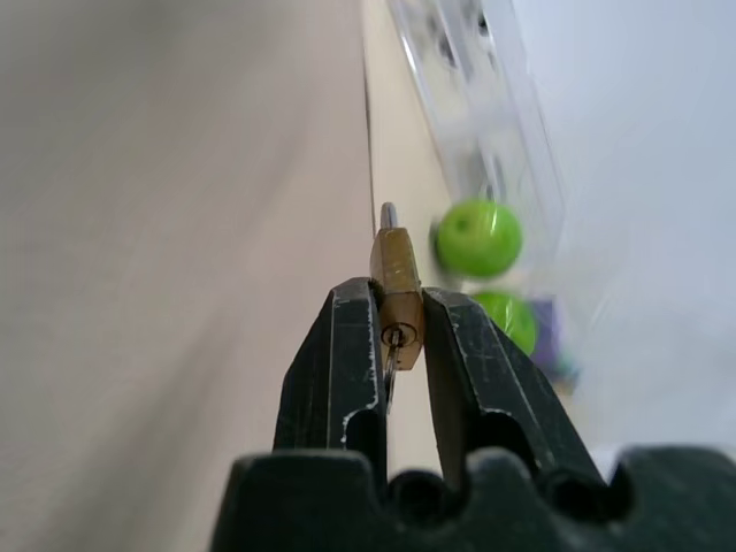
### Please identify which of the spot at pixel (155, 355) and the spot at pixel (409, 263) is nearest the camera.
spot at pixel (409, 263)

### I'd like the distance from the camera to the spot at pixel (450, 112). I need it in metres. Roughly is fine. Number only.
0.45

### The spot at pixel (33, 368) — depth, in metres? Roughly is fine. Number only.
0.12

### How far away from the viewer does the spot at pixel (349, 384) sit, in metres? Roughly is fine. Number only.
0.06

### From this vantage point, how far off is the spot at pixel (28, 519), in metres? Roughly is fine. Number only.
0.12

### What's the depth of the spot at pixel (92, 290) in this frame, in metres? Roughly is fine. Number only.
0.14

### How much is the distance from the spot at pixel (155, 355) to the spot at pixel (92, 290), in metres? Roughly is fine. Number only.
0.03

